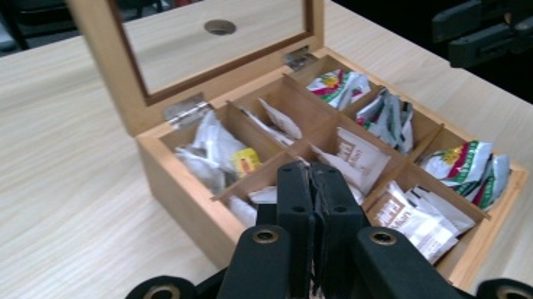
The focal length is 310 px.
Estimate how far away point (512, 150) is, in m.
0.395
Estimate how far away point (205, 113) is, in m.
0.255
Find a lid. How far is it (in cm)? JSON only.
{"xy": [191, 51], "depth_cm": 25.2}
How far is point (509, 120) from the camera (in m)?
0.435
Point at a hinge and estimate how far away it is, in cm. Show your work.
Pixel: (185, 111)
Endpoints: (168, 120), (207, 103)
Apparent size = sqrt((207 - 168)**2 + (120 - 103)**2) = 43 px
Actual size ~ 3.6 cm
Depth = focal length * actual size / apparent size = 310 * 3.6 / 43 = 26.0 cm
